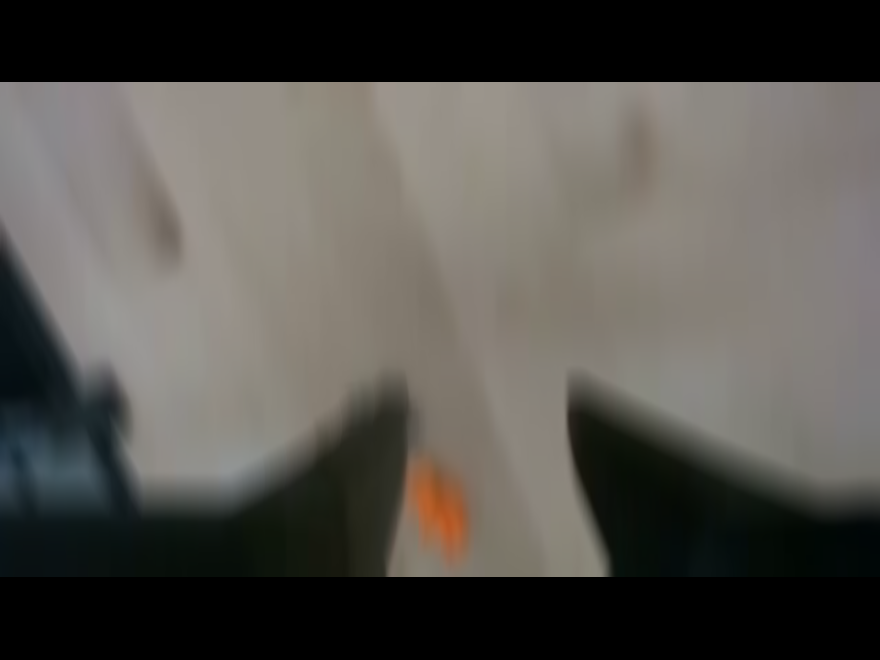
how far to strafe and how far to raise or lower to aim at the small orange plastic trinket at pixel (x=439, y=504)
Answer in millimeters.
left 12 mm; down 64 mm

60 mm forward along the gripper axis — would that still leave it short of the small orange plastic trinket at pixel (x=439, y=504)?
nope

